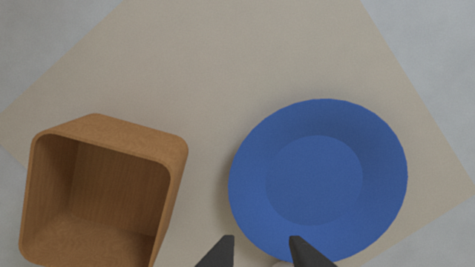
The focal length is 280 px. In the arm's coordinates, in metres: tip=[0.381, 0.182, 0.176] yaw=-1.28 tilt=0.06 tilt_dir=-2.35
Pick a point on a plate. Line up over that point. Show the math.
Plate: pixel (318, 179)
Where the gripper would land: (246, 142)
Gap right in the picture: about 0.083 m
Gap up in the picture: about -0.048 m
Picture right, in the arm's axes = (cos(yaw), sin(yaw)) = (cos(-1.28), sin(-1.28)) = (0.287, -0.958)
Picture up, in the arm's axes = (-sin(yaw), cos(yaw)) = (0.958, 0.287)
Move = gap right * picture right + gap up * picture up = 0.083 * (0.287, -0.958) + (-0.048) * (0.958, 0.287) = (-0.022, -0.093) m
New position = tip + move = (0.381, 0.182) + (-0.022, -0.093) = (0.359, 0.089) m
Distance to move = sqrt((-0.022)^2 + (-0.093)^2) = 0.096 m
Lined up before the move (within 0.02 m)? 0.096 >= 0.02, so no
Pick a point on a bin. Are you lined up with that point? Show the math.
Bin: pixel (99, 193)
Where the gripper would land: (246, 142)
Gap right in the picture: about -0.167 m
Gap up in the picture: about -0.065 m
Picture right, in the arm's axes = (cos(yaw), sin(yaw)) = (cos(-1.28), sin(-1.28)) = (0.287, -0.958)
Picture up, in the arm's axes = (-sin(yaw), cos(yaw)) = (0.958, 0.287)
Move = gap right * picture right + gap up * picture up = -0.167 * (0.287, -0.958) + (-0.065) * (0.958, 0.287) = (-0.110, 0.141) m
New position = tip + move = (0.381, 0.182) + (-0.110, 0.141) = (0.271, 0.323) m
Distance to move = sqrt((-0.110)^2 + 0.141^2) = 0.179 m
Lined up (within 0.02 m)? 0.179 >= 0.02, so no
